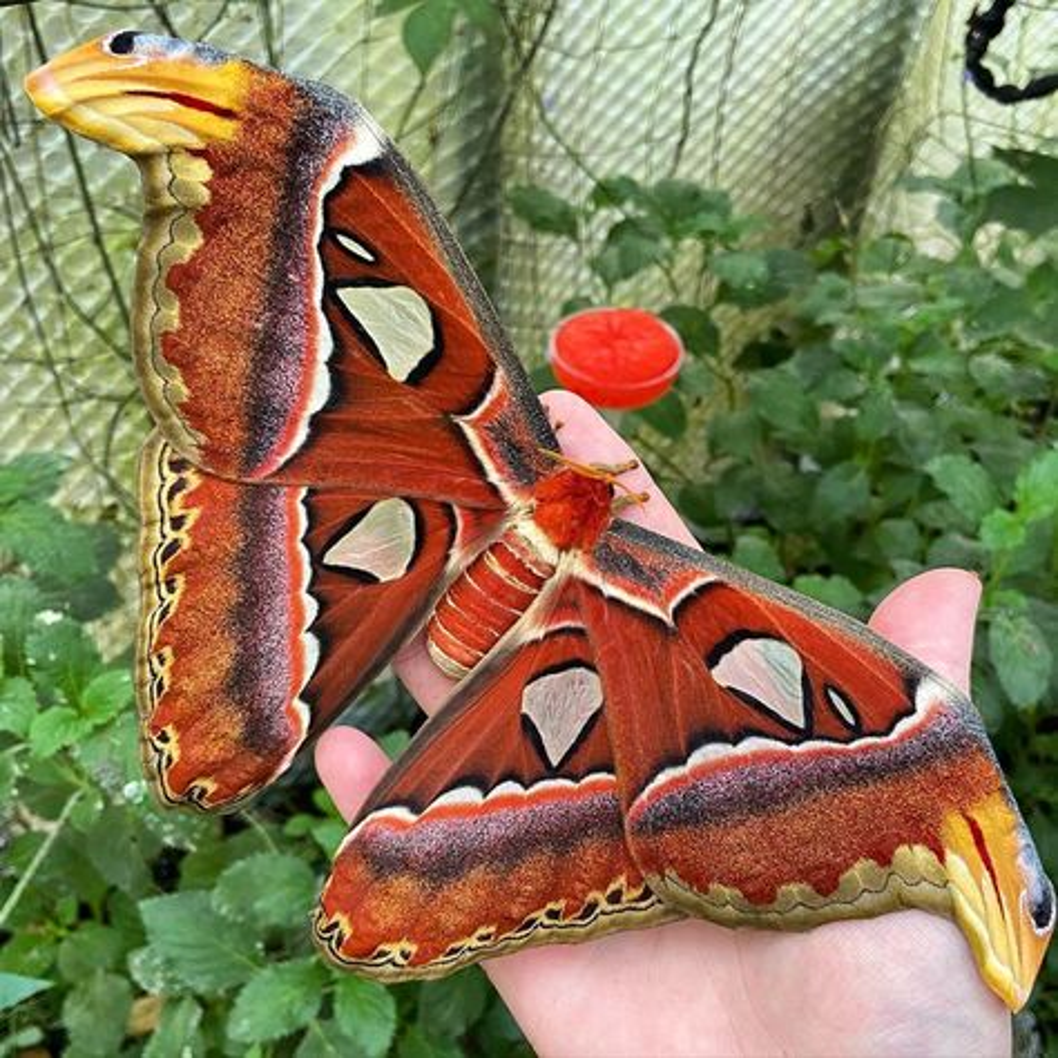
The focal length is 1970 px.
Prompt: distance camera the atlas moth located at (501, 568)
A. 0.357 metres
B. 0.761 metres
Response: A

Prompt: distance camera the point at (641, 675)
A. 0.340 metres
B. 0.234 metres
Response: A

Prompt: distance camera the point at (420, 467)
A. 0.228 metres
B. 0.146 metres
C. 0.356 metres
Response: C

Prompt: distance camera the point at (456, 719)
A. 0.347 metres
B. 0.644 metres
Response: A

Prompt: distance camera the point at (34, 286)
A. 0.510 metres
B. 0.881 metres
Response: A

